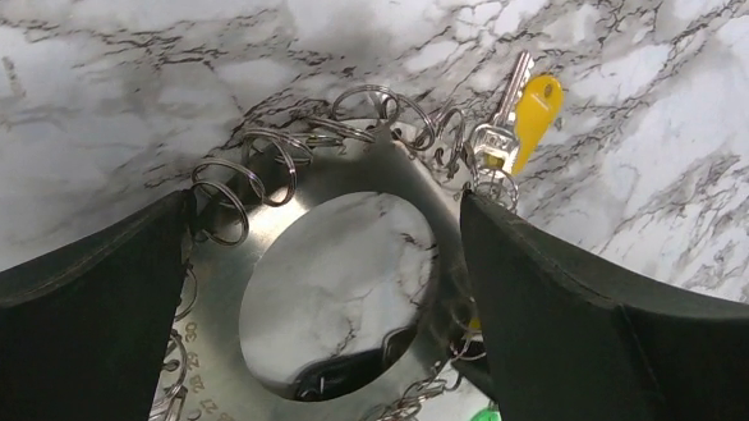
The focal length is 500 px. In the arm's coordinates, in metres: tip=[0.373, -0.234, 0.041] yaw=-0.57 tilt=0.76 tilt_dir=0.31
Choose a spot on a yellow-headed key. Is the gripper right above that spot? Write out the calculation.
Yellow-headed key: pixel (538, 108)
Where the gripper would land: (293, 177)
Error right in the picture ~ 0.118 m
Error up in the picture ~ 0.009 m
Picture right, in the arm's axes = (cos(yaw), sin(yaw)) = (cos(-0.57), sin(-0.57)) = (0.842, -0.540)
Picture up, in the arm's axes = (-sin(yaw), cos(yaw)) = (0.540, 0.842)
Move = error right * picture right + error up * picture up = 0.118 * (0.842, -0.540) + 0.009 * (0.540, 0.842) = (0.104, -0.056) m
New position = tip + move = (0.373, -0.234) + (0.104, -0.056) = (0.477, -0.290) m
Length of the move = sqrt(0.104**2 + (-0.056)**2) = 0.118 m
Lined up (within 0.02 m)? 0.118 >= 0.02, so no
